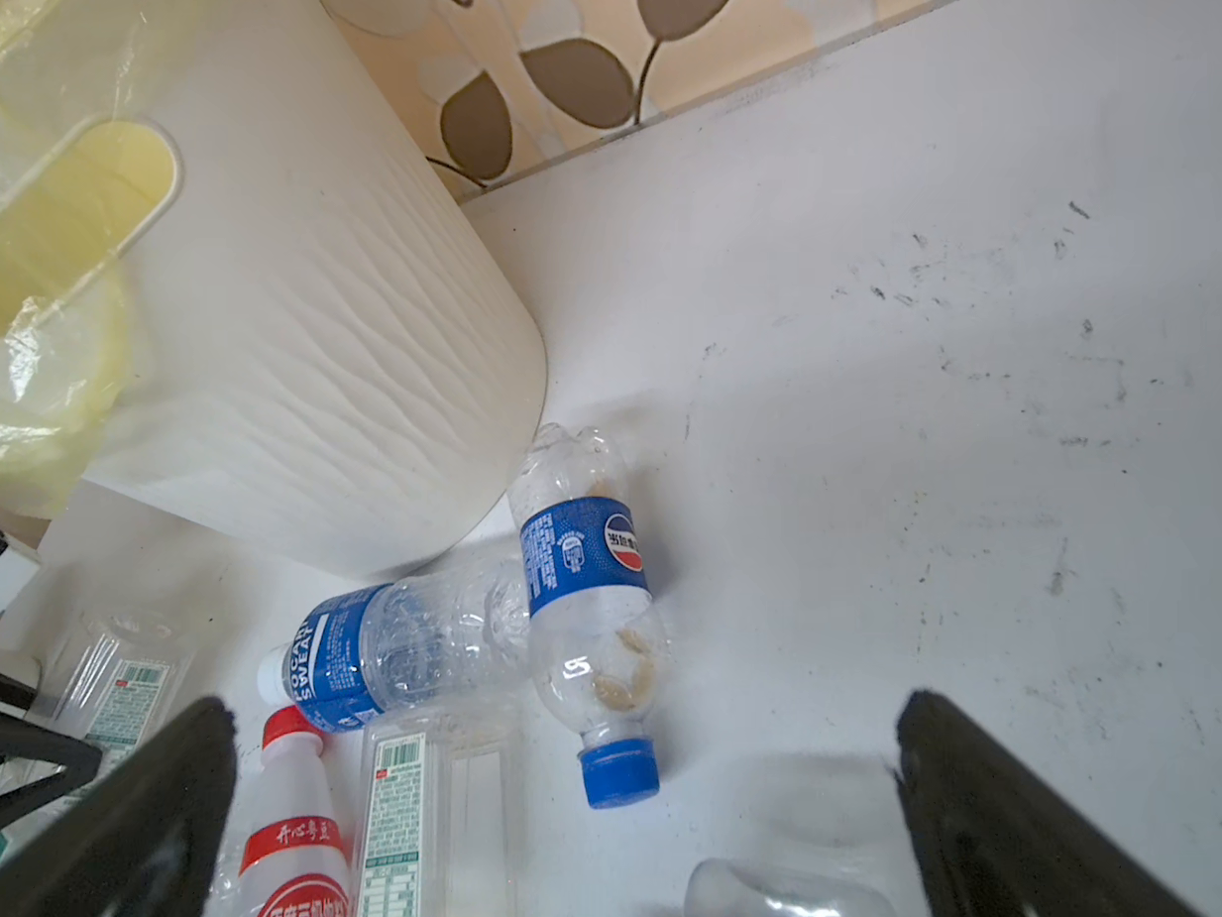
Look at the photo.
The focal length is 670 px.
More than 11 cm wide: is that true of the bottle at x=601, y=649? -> No
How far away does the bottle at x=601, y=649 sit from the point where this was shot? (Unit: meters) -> 0.283 m
